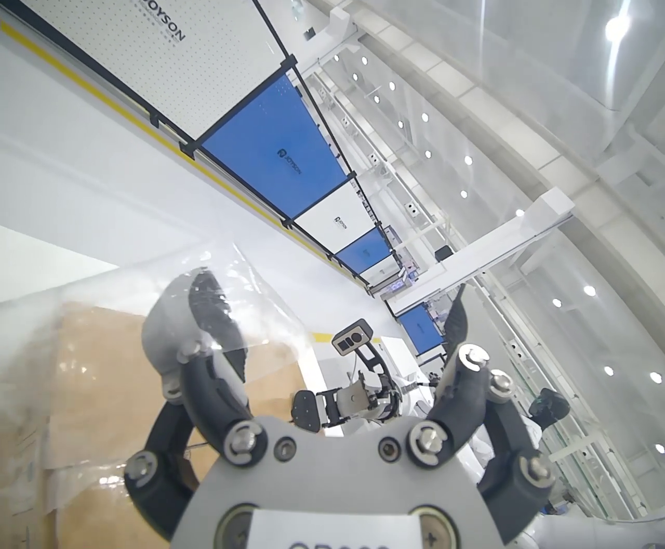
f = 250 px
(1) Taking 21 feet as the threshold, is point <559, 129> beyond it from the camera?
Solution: No.
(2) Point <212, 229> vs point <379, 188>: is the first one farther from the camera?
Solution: No.
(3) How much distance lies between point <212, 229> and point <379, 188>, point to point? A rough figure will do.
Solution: I'd say 17 feet.
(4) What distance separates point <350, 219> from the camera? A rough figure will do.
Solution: It's 13 feet away.
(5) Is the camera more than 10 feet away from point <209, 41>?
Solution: No.
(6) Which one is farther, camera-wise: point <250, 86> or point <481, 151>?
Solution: It would be point <481, 151>.
